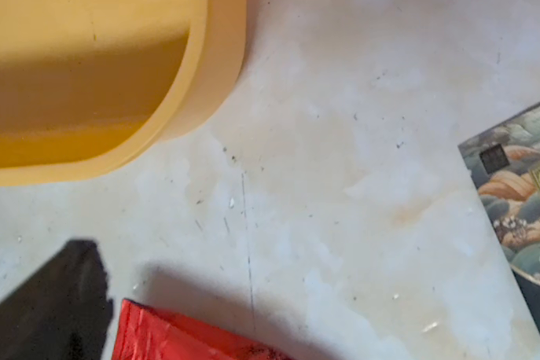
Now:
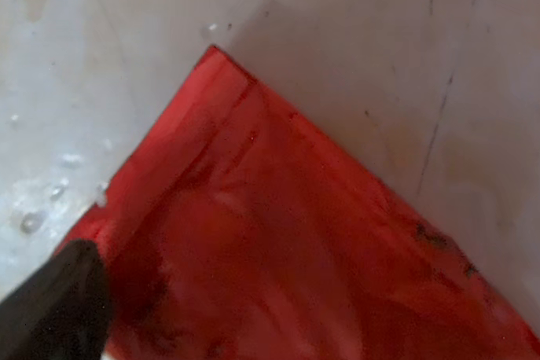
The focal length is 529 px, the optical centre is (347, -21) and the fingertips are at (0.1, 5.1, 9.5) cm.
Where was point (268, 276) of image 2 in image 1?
out of view
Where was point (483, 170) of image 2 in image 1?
[281, 301]
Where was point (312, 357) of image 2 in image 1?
out of view
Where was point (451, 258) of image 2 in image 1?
[267, 357]
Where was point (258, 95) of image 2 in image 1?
[150, 312]
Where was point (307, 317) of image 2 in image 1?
out of view
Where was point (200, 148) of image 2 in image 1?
[132, 352]
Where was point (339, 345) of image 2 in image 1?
out of view
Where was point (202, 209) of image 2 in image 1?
out of view
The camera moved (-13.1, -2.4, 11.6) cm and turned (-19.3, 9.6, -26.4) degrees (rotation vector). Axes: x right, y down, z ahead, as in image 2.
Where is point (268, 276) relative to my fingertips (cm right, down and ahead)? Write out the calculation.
Match in image 1: out of view, so can't triangulate
Depth: about 10.1 cm
Right of the camera: about -1.5 cm
Down from the camera: about 5.3 cm
Offset = (right, down, depth) - fingertips = (-1.5, 5.3, 10.1) - (0.1, 5.1, 9.5) = (-1.6, 0.2, 0.6) cm
If I closed now, would that point be between the fingertips? yes
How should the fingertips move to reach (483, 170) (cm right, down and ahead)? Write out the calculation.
Match in image 1: (281, 301)
Lens distortion: small
Without the rotation = (281, 301) rotated by (19.3, -9.6, 26.4) degrees = (113, 32)
Parallax in x = 113 - 483 = -370 px
Pixels from centre = 113 - 347 = -234 px
Depth = (focal length * move right - pixels from centre * move ahead) / parallax = (529 * (-13.1) - (-234) * 11.6) / (-370) = (-6929.9 - (-2714.4)) / (-370) = -4215.5 / (-370) = 11.4 cm
Right of the camera: about 2.9 cm
Down from the camera: about 3.8 cm
Offset = (right, down, depth) - fingertips = (2.9, 3.8, 11.4) - (0.1, 5.1, 9.5) = (2.8, -1.3, 1.9) cm
If I closed now, would that point be between the fingertips? no
